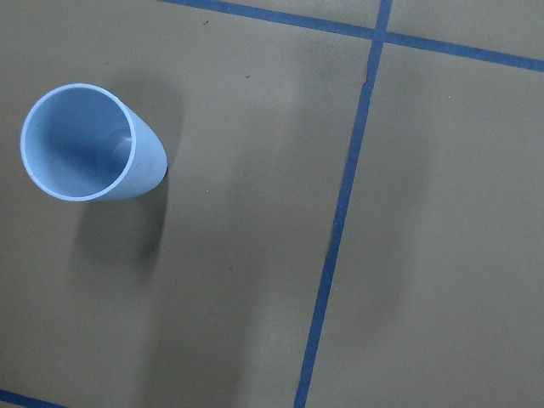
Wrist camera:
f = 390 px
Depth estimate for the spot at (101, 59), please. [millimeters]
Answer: 370 mm
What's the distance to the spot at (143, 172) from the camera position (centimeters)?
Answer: 29.1 cm
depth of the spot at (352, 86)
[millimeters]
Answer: 356 mm
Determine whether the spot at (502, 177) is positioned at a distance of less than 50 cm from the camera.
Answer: yep
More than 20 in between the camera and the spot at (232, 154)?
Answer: nope
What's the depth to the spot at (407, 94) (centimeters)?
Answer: 35.3 cm
